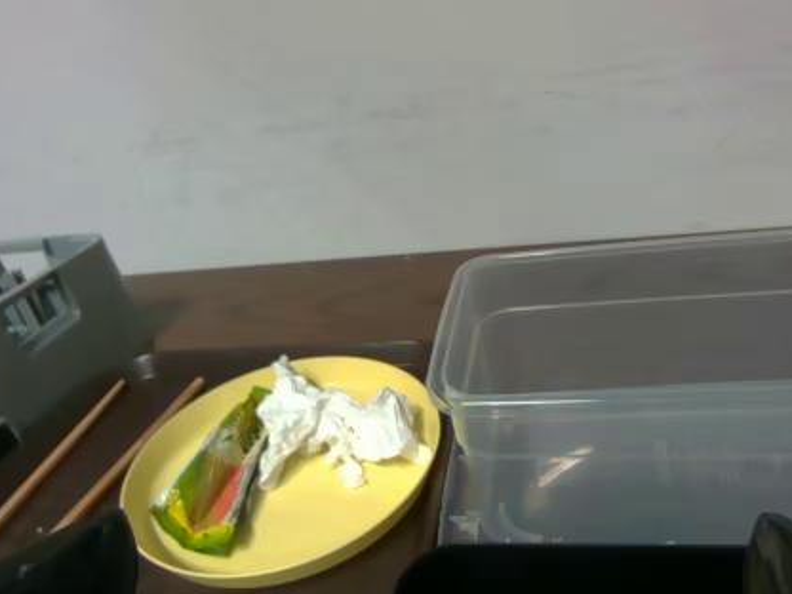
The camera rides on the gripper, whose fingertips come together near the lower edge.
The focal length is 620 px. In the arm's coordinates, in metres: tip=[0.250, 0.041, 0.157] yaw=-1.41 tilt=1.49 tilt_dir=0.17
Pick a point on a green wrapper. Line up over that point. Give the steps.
Green wrapper: at (216, 484)
Going straight down, the gripper lands: below the picture
Gap right in the picture ≈ -0.151 m
Gap up in the picture ≈ 0.196 m
Picture right, in the arm's axes = (cos(yaw), sin(yaw)) = (cos(-1.41), sin(-1.41)) = (0.160, -0.987)
Picture up, in the arm's axes = (-sin(yaw), cos(yaw)) = (0.987, 0.160)
Move = gap right · picture right + gap up · picture up = -0.151 · (0.160, -0.987) + 0.196 · (0.987, 0.160) = (0.169, 0.180) m
Goal = tip + move = (0.250, 0.041) + (0.169, 0.180) = (0.419, 0.221) m
Length of the move = √(0.169² + 0.180²) = 0.247 m
Lined up before the move (within 0.02 m)? 0.247 ≥ 0.02, so no
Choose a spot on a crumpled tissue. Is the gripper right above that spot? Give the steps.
Crumpled tissue: at (336, 423)
Going straight down, the gripper lands: below the picture
Gap right in the picture ≈ -0.082 m
Gap up in the picture ≈ 0.223 m
Picture right, in the arm's axes = (cos(yaw), sin(yaw)) = (cos(-1.41), sin(-1.41)) = (0.160, -0.987)
Picture up, in the arm's axes = (-sin(yaw), cos(yaw)) = (0.987, 0.160)
Move = gap right · picture right + gap up · picture up = -0.082 · (0.160, -0.987) + 0.223 · (0.987, 0.160) = (0.207, 0.117) m
Goal = tip + move = (0.250, 0.041) + (0.207, 0.117) = (0.457, 0.158) m
Length of the move = √(0.207² + 0.117²) = 0.238 m
Lined up (within 0.02 m)? 0.238 ≥ 0.02, so no
